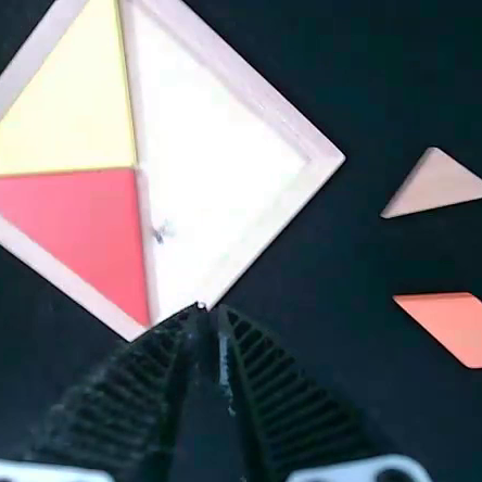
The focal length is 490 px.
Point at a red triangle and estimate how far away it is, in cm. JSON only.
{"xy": [78, 228], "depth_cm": 21.5}
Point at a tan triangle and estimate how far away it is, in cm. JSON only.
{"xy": [436, 182], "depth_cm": 21.3}
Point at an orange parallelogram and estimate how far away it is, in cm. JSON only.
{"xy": [466, 329], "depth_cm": 22.8}
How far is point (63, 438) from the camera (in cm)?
8.6
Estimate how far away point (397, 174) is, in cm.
21.5
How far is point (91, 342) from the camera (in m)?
0.23
